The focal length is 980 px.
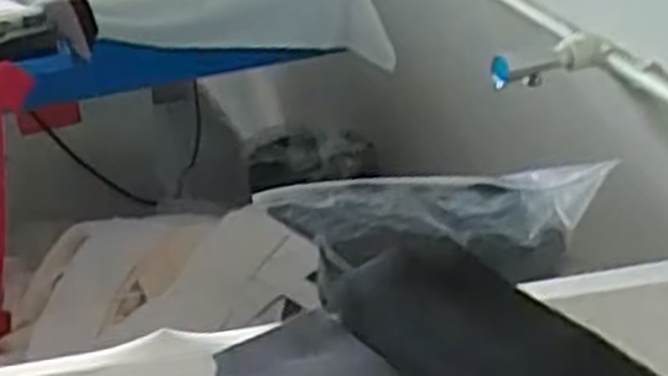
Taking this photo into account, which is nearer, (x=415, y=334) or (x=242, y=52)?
(x=415, y=334)

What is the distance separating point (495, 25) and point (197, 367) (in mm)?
1054

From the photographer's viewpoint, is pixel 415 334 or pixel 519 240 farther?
pixel 519 240

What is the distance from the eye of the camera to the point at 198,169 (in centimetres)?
199.3

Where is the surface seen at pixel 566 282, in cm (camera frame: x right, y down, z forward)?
(17.5, 7.3, 77.4)

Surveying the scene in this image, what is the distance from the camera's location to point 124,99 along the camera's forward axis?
6.612ft

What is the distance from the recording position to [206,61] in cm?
134.2

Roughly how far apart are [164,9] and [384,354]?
0.818 meters

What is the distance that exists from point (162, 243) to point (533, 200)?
499 millimetres

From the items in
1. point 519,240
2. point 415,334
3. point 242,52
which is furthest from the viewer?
point 242,52

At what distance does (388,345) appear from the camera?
1.998ft

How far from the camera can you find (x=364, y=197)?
1041 mm

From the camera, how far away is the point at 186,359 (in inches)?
26.34

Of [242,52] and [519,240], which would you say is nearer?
[519,240]

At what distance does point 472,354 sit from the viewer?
599mm

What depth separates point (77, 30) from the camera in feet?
4.083

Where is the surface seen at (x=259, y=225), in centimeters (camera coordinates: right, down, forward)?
(-9.8, 4.9, 128.7)

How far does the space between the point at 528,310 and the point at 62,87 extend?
0.784 meters

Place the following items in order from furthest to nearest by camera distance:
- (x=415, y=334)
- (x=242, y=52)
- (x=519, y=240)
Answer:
(x=242, y=52), (x=519, y=240), (x=415, y=334)

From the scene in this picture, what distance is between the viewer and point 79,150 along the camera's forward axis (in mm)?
2073

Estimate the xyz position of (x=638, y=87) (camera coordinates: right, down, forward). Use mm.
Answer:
(323, -106, 1120)

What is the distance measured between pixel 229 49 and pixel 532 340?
83.7 centimetres

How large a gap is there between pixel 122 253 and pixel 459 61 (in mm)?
694
